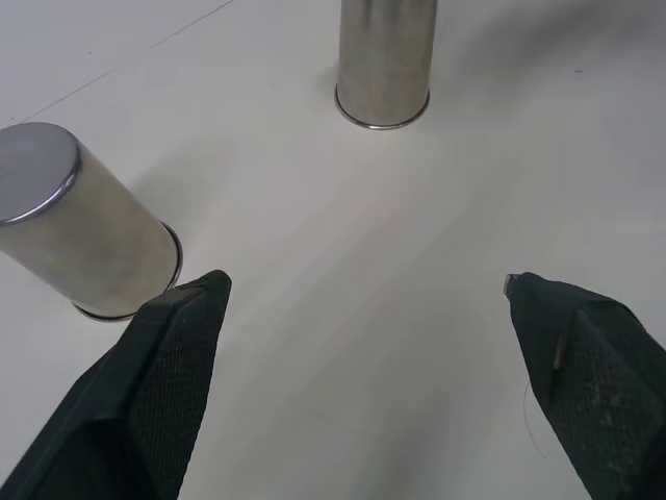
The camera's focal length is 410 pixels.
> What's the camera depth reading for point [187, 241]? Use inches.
8.6
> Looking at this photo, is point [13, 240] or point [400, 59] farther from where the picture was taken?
point [400, 59]
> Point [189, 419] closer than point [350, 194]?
yes
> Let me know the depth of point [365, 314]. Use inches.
7.5
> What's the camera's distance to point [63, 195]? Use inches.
5.5
